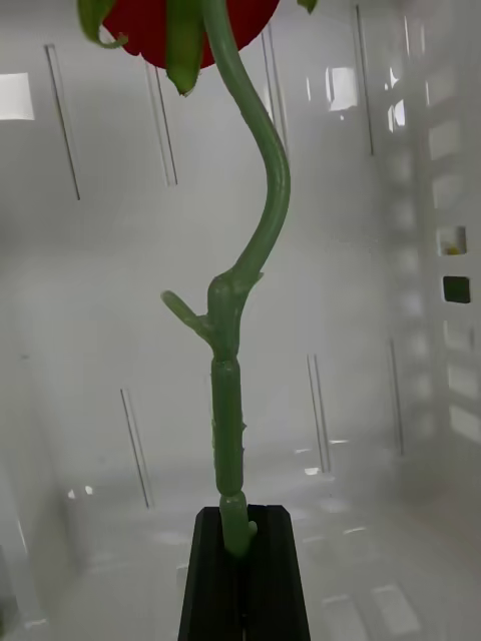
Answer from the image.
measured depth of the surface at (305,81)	8.5 inches
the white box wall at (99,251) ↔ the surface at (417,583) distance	9.6 inches
